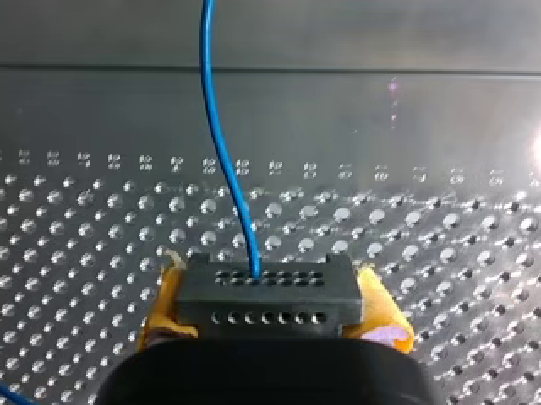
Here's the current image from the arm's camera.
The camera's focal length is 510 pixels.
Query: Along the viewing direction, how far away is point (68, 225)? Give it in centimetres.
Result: approximately 32.1 cm
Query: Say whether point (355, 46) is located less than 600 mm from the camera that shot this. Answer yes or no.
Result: yes
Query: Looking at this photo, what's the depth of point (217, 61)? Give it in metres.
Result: approximately 0.289 m
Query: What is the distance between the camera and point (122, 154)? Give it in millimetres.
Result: approximately 308 mm
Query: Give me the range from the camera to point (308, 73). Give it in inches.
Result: approximately 11.1 in
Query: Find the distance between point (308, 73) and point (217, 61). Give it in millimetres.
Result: approximately 52 mm
